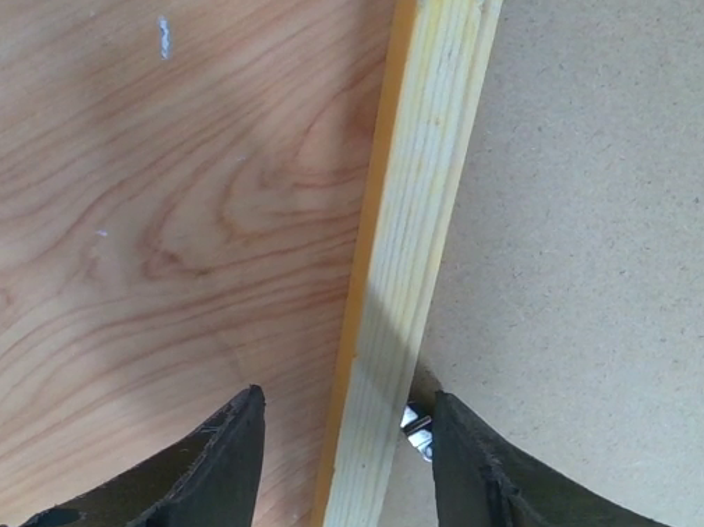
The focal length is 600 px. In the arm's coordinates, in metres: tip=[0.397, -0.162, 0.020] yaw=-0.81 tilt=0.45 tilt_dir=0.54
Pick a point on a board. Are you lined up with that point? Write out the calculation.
Board: pixel (59, 167)
Where the gripper would land: (345, 403)
Offset right in the image ≈ -0.059 m
Offset up in the image ≈ 0.057 m
Image right, in the arm's axes = (cos(yaw), sin(yaw)) = (cos(-0.81), sin(-0.81)) = (0.689, -0.724)
Image up, in the arm's axes = (-sin(yaw), cos(yaw)) = (0.724, 0.689)
Move = offset right × image right + offset up × image up = -0.059 × (0.689, -0.724) + 0.057 × (0.724, 0.689) = (0.001, 0.082) m
Goal = tip + move = (0.397, -0.162) + (0.001, 0.082) = (0.398, -0.080) m
Distance to move = √(0.001² + 0.082²) = 0.082 m
Lined up (within 0.02 m)? 0.082 ≥ 0.02, so no
